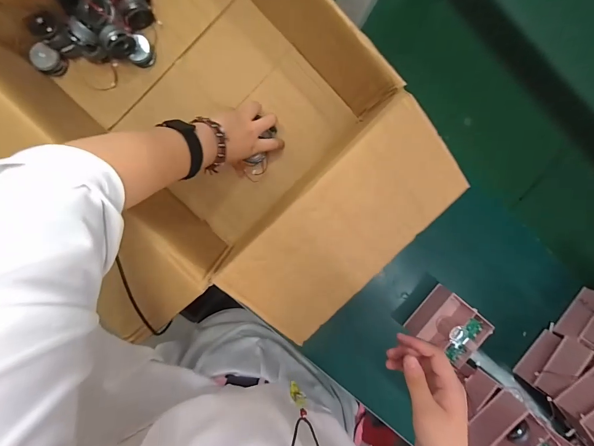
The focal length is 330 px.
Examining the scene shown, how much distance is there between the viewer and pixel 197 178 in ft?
1.710

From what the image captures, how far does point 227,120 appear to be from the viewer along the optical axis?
45.4cm

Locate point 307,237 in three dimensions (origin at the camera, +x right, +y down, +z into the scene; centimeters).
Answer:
(1.2, 1.7, 37.2)

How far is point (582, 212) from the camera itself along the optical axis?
0.590 metres

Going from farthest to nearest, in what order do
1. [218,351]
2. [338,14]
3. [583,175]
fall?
[583,175]
[218,351]
[338,14]

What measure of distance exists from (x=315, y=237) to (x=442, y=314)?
34.5 centimetres

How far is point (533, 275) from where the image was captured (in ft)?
2.008

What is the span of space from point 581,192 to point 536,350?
11.55 inches

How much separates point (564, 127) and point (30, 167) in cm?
74.4

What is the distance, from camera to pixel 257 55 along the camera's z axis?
0.514 meters

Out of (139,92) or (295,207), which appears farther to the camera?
(139,92)

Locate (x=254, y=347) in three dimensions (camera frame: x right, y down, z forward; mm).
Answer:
(-62, 182, 480)

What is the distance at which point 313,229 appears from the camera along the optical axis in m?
0.372

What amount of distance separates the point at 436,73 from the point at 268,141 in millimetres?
319

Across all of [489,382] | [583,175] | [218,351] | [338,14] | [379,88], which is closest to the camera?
[338,14]

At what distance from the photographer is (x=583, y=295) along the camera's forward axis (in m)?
0.586

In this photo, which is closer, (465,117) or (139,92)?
(139,92)

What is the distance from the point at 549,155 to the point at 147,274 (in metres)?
0.684

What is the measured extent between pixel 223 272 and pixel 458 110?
0.481 metres

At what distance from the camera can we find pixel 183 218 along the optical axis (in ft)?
1.634

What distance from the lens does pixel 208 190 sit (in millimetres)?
528

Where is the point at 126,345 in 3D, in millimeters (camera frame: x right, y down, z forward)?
(-205, 147, 393)

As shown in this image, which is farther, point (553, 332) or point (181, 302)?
point (553, 332)
